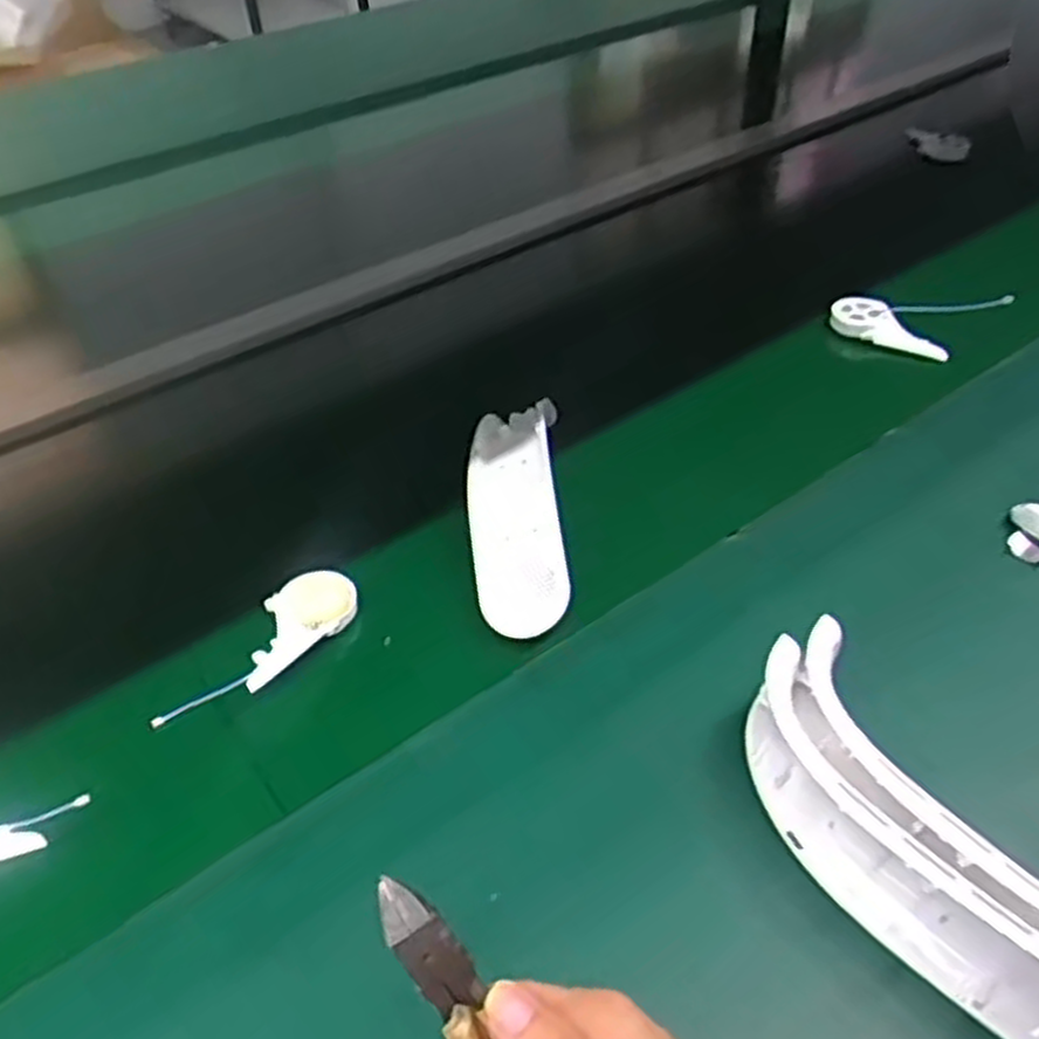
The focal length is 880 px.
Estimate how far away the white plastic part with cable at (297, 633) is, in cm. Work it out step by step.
Opposite edges: (150, 727), (352, 580)
Actual size ≈ 13.6 cm
Size in the image = sqrt((352 - 150)^2 + (727 - 580)^2) = 250 px
Depth = focal length * actual size / size in the image = 880 * 13.6 / 250 = 47.9 cm
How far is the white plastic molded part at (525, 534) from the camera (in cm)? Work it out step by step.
Opposite edges: (512, 413), (532, 640)
Actual size ≈ 14.0 cm
Size in the image = sqrt((532 - 512)^2 + (640 - 413)^2) = 228 px
Depth = focal length * actual size / size in the image = 880 * 14.0 / 228 = 54.0 cm
